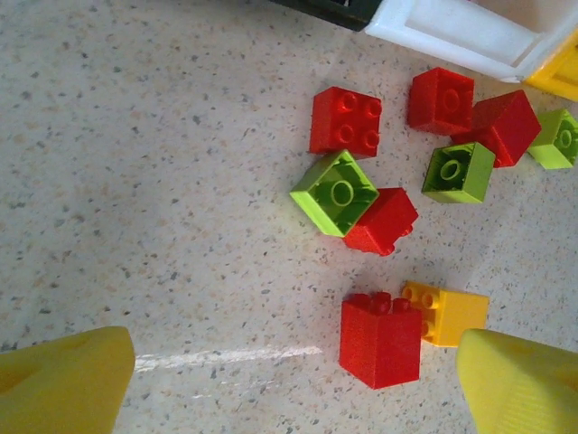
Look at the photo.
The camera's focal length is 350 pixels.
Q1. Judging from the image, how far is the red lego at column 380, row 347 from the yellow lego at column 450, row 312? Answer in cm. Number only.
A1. 5.1

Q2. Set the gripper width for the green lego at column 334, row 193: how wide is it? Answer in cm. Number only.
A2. 3.6

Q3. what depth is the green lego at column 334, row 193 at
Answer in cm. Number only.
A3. 18.3

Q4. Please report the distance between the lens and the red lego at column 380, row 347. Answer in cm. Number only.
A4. 17.8

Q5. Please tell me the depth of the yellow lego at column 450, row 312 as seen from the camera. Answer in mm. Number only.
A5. 199

